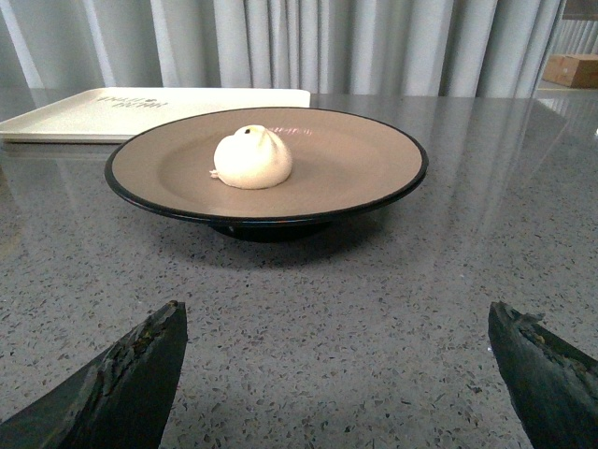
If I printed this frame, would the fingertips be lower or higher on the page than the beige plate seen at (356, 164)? In the frame, the fingertips appear lower than the beige plate seen at (356, 164).
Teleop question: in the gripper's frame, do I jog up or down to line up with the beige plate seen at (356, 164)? In the tool frame, the vertical direction toward the beige plate seen at (356, 164) is down.
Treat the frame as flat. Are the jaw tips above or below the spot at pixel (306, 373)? The jaw tips appear above the spot at pixel (306, 373) in the frame.
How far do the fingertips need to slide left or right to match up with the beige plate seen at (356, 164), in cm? For the beige plate seen at (356, 164): 4 cm to the right.
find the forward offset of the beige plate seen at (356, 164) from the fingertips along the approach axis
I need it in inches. The beige plate seen at (356, 164): 9 in.
